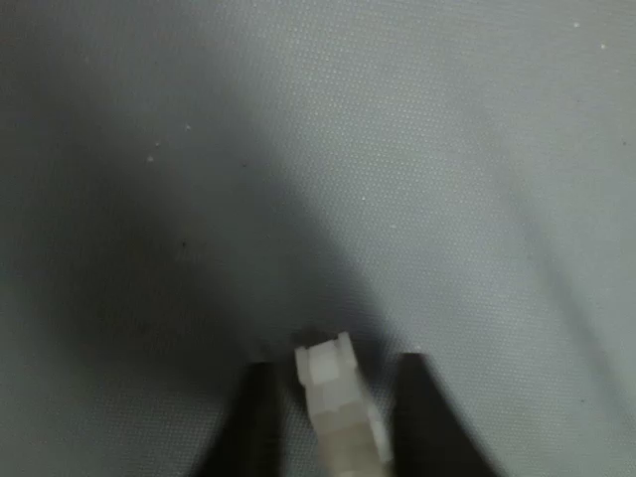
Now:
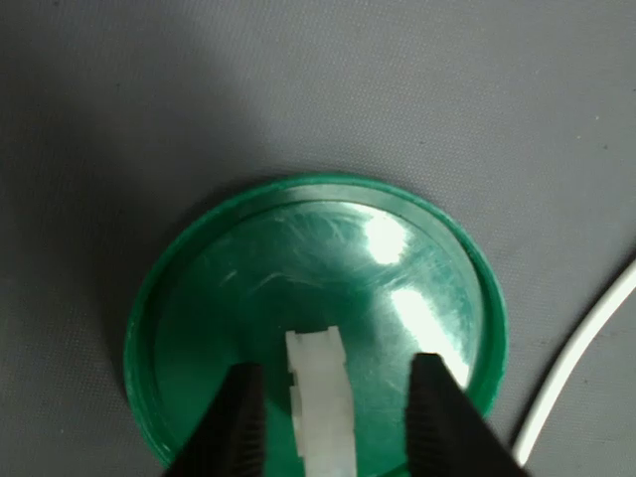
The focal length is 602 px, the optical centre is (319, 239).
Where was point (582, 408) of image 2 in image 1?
out of view
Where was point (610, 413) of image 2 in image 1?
out of view
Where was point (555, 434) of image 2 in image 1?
out of view
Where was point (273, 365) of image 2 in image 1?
on the gripper
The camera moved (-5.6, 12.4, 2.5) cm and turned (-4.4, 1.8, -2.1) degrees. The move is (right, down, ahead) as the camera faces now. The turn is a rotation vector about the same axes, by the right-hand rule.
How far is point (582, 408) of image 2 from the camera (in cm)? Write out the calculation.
In image 1: out of view, so can't triangulate
Depth by eye ≈ 14.8 cm
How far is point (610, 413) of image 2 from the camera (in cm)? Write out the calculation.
In image 1: out of view, so can't triangulate
Depth by eye ≈ 15.0 cm
